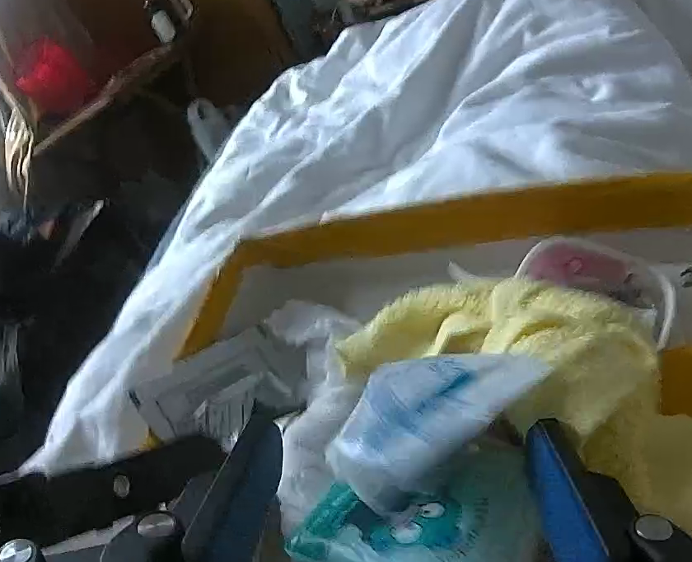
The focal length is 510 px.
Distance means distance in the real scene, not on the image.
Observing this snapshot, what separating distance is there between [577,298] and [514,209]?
9.6 cm

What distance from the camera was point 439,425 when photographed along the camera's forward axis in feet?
0.39

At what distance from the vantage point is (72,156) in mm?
1856

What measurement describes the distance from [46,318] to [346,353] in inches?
57.74

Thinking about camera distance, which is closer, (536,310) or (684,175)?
(536,310)

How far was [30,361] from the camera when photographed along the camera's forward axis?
46.34 inches

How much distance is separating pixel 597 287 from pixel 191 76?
205.2 centimetres

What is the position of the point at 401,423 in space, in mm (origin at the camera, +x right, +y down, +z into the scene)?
(14, 36, 125)

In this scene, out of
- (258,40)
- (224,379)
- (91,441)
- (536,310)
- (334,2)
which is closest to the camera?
(536,310)

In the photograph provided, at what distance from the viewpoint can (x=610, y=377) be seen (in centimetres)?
11.0

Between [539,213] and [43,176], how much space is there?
2028 mm

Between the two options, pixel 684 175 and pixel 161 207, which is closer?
pixel 684 175

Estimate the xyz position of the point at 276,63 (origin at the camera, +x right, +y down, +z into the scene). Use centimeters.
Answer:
(-32.3, -95.4, 207.0)

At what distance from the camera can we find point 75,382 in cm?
40.1

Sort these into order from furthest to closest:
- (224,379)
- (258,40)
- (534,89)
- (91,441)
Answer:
(258,40), (534,89), (91,441), (224,379)

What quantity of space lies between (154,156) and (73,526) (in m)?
2.22

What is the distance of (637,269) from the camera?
0.17 metres

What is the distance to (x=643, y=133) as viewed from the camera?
267mm

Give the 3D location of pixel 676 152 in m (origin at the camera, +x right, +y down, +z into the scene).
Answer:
(0.204, -0.083, 0.260)

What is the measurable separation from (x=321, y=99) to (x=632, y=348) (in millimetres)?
784

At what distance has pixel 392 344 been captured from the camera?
0.664ft

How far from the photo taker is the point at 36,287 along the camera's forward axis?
1344 mm
